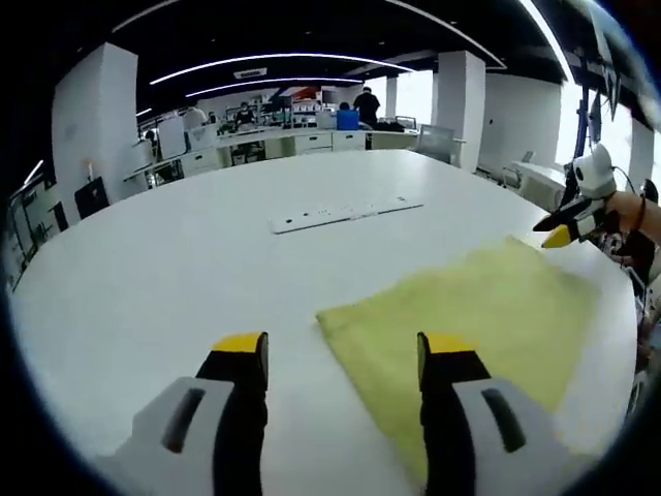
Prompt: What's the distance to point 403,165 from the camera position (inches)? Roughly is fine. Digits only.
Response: 28

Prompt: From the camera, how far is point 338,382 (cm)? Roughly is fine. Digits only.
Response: 14

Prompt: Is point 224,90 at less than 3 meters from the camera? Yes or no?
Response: No.

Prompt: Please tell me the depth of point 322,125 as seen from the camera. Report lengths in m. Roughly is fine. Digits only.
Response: 2.56

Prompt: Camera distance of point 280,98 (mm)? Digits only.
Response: 4766

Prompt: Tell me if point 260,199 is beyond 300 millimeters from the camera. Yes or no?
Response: Yes.

